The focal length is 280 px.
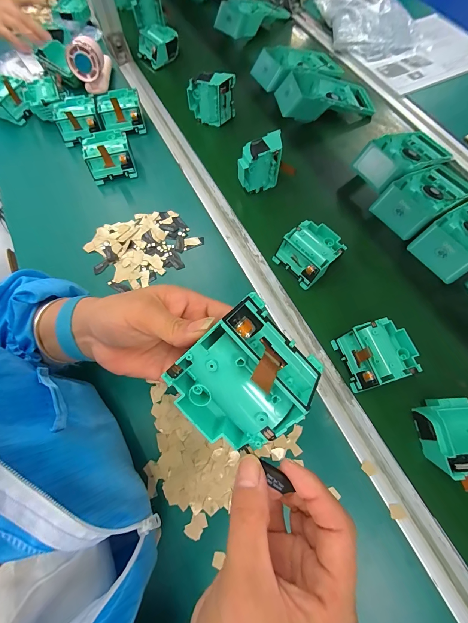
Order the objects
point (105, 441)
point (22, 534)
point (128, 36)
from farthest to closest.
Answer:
point (128, 36) → point (105, 441) → point (22, 534)

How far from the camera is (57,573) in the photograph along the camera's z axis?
17.7 cm

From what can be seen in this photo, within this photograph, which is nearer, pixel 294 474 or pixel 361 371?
pixel 294 474

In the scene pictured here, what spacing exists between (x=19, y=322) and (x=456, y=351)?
1.662 feet

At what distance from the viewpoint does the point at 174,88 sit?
0.626 meters

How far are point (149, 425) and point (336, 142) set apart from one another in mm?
588

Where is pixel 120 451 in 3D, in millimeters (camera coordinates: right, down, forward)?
(-113, 140, 284)

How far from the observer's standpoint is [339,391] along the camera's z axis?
0.355 meters

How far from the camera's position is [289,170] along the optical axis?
465 millimetres

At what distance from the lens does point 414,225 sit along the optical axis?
0.417 meters

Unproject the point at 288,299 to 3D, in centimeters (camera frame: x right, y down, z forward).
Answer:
(7.8, -1.7, 40.7)

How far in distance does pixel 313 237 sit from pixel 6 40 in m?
0.746

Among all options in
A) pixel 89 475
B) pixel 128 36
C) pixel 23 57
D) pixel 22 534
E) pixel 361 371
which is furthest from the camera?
pixel 128 36

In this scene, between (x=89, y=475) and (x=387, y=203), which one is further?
(x=387, y=203)

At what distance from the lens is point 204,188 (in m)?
0.486

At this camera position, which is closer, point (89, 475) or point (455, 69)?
point (89, 475)

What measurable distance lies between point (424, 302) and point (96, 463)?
0.449 m

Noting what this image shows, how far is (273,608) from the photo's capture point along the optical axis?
12.8 cm

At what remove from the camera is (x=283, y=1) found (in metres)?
0.711

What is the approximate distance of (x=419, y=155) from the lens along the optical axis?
497 mm

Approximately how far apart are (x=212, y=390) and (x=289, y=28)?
929 mm

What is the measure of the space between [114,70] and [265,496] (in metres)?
0.823

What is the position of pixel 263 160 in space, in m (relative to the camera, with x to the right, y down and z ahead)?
(0.044, -0.230, 0.434)
